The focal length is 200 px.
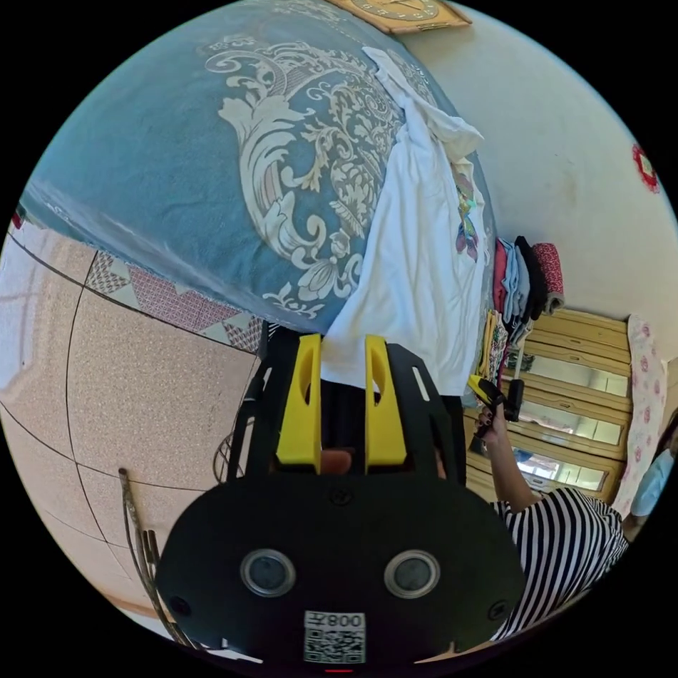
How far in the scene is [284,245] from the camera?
11.6cm

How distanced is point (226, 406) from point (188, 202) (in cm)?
61.8

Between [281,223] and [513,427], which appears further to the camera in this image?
[513,427]

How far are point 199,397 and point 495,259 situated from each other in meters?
1.360

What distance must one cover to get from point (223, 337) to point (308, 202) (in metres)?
0.513

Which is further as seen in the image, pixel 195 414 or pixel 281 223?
pixel 195 414

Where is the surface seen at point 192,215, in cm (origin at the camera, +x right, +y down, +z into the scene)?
(-7.7, -6.5, 7.7)

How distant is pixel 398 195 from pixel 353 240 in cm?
9.3

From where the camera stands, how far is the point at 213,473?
0.529 meters

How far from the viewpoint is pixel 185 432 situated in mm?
462

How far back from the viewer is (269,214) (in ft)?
0.337

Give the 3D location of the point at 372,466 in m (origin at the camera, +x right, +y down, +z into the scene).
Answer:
(0.011, 0.044, 0.060)

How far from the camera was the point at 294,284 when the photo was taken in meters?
0.131

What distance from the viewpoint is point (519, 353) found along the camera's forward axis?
119.8cm

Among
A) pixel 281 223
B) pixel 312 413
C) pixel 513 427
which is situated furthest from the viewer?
pixel 513 427

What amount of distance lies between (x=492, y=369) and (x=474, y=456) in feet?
3.554

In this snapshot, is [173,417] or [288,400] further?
[173,417]

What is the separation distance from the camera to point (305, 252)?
4.95 inches

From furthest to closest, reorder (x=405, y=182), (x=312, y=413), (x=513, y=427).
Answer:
(x=513, y=427) → (x=405, y=182) → (x=312, y=413)

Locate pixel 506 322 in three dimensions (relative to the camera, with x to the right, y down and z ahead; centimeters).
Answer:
(96.8, -10.2, 91.3)

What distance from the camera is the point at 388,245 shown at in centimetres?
17.4

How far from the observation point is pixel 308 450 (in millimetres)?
62

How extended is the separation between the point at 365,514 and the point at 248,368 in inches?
24.29
